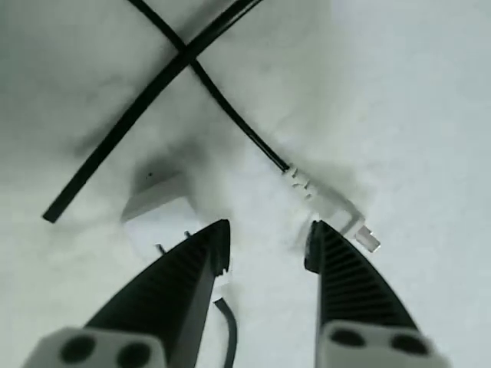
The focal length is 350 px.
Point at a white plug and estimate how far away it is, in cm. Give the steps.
Position in the image: (334, 210)
Edges: (285, 172), (380, 243)
Span in the image = sqrt((380 - 285)^2 + (243 - 172)^2) = 119 px
True span: about 5.2 cm
Distance from the camera = focal length * true span / span in the image = 350 * 5.2 / 119 = 15.3 cm
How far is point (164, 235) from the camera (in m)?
0.13
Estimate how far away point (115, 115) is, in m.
0.13
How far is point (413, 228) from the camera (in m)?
0.17
